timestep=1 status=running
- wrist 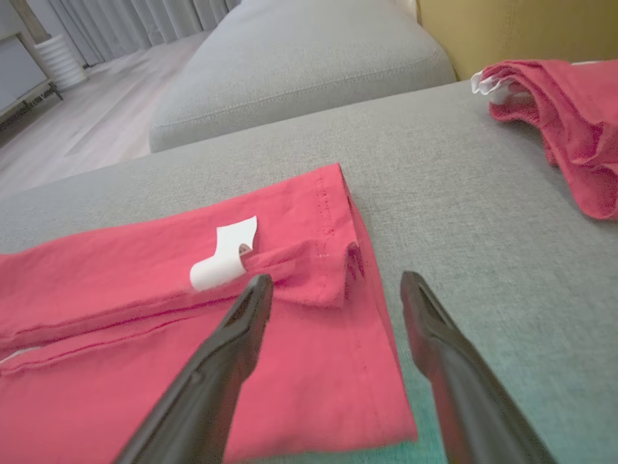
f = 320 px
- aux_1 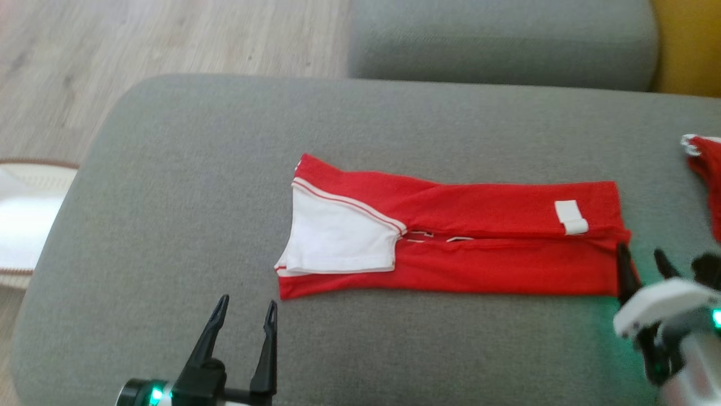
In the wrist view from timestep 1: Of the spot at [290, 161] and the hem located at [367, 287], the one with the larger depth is the spot at [290, 161].
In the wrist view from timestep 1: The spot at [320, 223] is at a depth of 6.9 inches.
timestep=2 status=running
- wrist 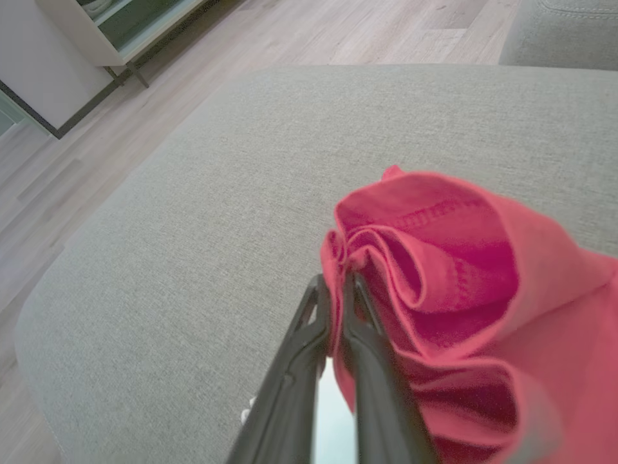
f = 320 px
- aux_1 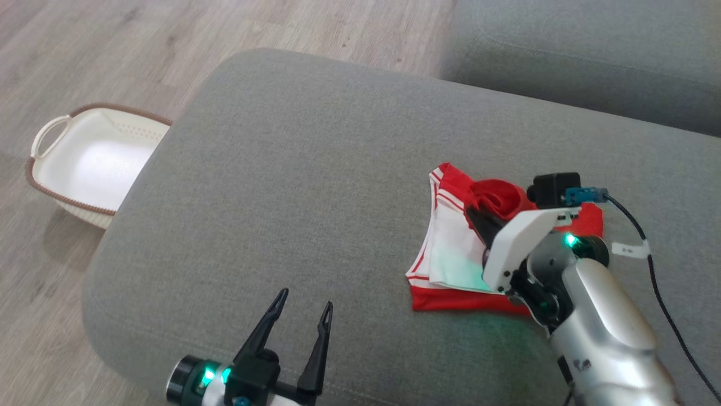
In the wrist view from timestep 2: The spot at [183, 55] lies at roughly 73.0 inches from the camera.
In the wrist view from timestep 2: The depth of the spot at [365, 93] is 12.8 inches.
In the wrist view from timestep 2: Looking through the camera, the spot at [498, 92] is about 10.1 inches away.
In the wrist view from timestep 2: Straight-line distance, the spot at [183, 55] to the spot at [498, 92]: 78.7 inches.
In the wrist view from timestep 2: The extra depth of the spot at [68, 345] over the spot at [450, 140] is 2.3 inches.
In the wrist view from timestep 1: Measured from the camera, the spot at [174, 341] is 6.1 inches away.
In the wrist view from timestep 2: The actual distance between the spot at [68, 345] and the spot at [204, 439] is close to 7.6 inches.
